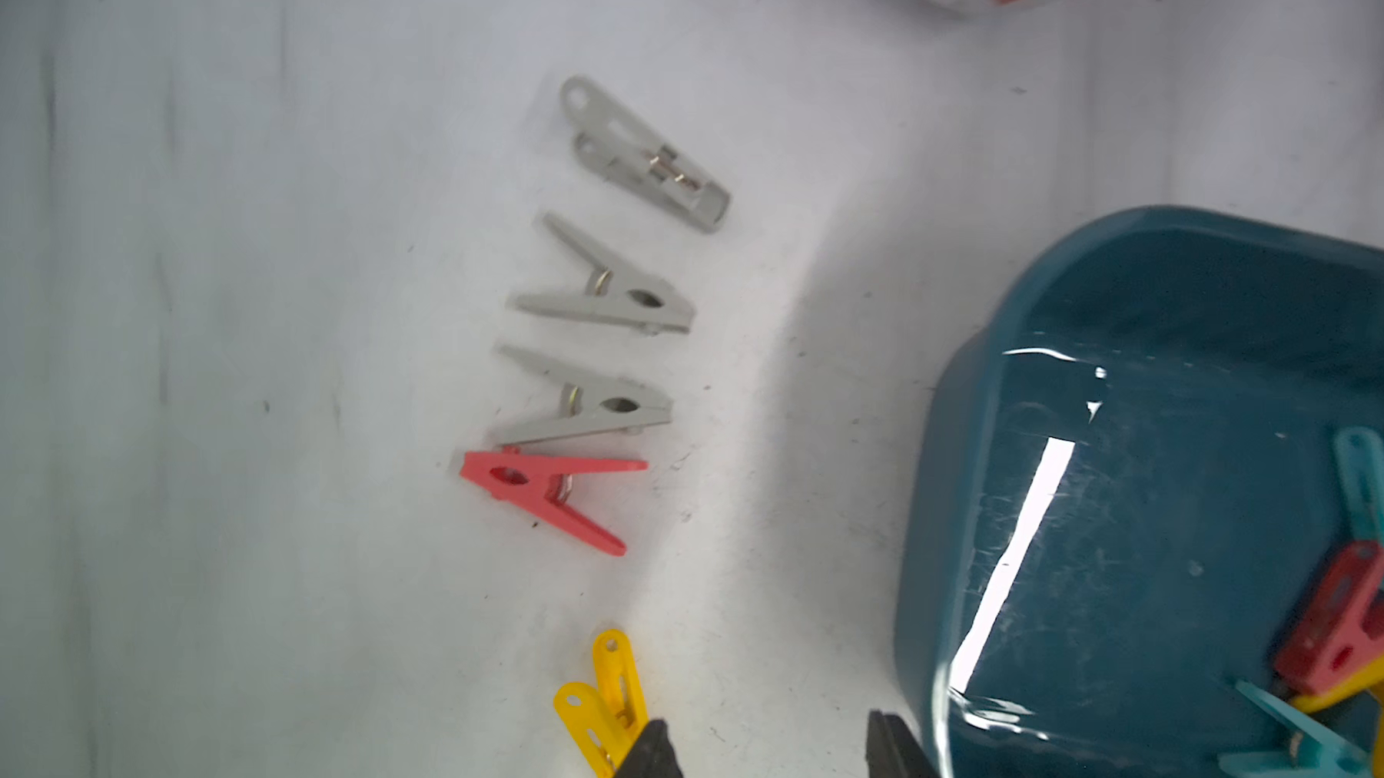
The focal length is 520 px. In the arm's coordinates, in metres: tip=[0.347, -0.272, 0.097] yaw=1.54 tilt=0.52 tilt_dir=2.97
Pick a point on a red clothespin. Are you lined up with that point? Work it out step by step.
Red clothespin: pixel (525, 479)
Spot straight below the gripper: (742, 613)
Offset right in the picture ~ -0.069 m
Offset up in the picture ~ 0.043 m
Picture right, in the arm's axes = (cos(yaw), sin(yaw)) = (cos(1.54), sin(1.54)) = (0.031, 1.000)
Picture up, in the arm's axes = (-sin(yaw), cos(yaw)) = (-1.000, 0.031)
Move = offset right * picture right + offset up * picture up = -0.069 * (0.031, 1.000) + 0.043 * (-1.000, 0.031) = (-0.045, -0.068) m
New position = tip + move = (0.347, -0.272) + (-0.045, -0.068) = (0.302, -0.340) m
Distance to move = sqrt((-0.045)**2 + (-0.068)**2) = 0.082 m
Lined up (within 0.02 m)? 0.082 >= 0.02, so no
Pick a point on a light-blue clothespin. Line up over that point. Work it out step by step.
Light-blue clothespin: pixel (1324, 761)
Spot straight below the gripper: (742, 613)
Offset right in the picture ~ 0.205 m
Offset up in the picture ~ -0.053 m
Picture right, in the arm's axes = (cos(yaw), sin(yaw)) = (cos(1.54), sin(1.54)) = (0.031, 1.000)
Picture up, in the arm's axes = (-sin(yaw), cos(yaw)) = (-1.000, 0.031)
Move = offset right * picture right + offset up * picture up = 0.205 * (0.031, 1.000) + (-0.053) * (-1.000, 0.031) = (0.059, 0.203) m
New position = tip + move = (0.347, -0.272) + (0.059, 0.203) = (0.406, -0.069) m
Distance to move = sqrt(0.059**2 + 0.203**2) = 0.211 m
Lined up to begin with (within 0.02 m)? 0.211 >= 0.02, so no
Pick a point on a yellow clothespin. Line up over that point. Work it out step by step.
Yellow clothespin: pixel (602, 713)
Spot straight below the gripper: (742, 613)
Offset right in the picture ~ -0.046 m
Offset up in the picture ~ -0.028 m
Picture right, in the arm's axes = (cos(yaw), sin(yaw)) = (cos(1.54), sin(1.54)) = (0.031, 1.000)
Picture up, in the arm's axes = (-sin(yaw), cos(yaw)) = (-1.000, 0.031)
Move = offset right * picture right + offset up * picture up = -0.046 * (0.031, 1.000) + (-0.028) * (-1.000, 0.031) = (0.027, -0.047) m
New position = tip + move = (0.347, -0.272) + (0.027, -0.047) = (0.374, -0.319) m
Distance to move = sqrt(0.027**2 + (-0.047)**2) = 0.054 m
Lined up to begin with (within 0.02 m)? 0.054 >= 0.02, so no
